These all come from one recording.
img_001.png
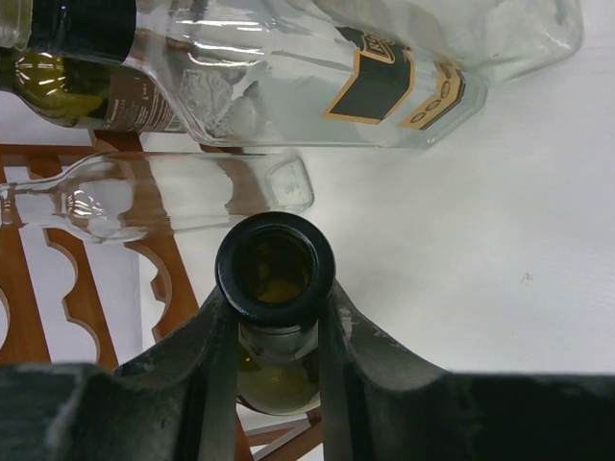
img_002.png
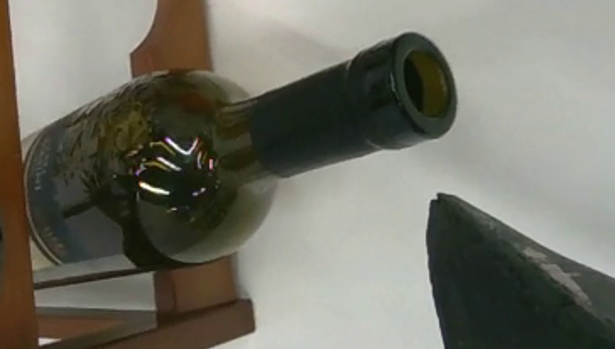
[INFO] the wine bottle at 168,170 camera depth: 9.7 inches.
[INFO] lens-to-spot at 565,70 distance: 10.3 inches.
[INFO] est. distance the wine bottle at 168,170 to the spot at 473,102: 4.6 inches.
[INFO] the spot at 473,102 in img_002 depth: 11.0 inches.
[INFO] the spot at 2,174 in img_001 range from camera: 10.8 inches.
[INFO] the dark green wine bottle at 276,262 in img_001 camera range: 4.8 inches.
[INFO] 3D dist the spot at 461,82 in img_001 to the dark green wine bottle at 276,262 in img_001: 7.1 inches.
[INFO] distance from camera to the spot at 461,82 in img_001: 9.5 inches.
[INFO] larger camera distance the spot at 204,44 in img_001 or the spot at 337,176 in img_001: The spot at 337,176 in img_001.
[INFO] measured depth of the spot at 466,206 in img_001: 11.5 inches.
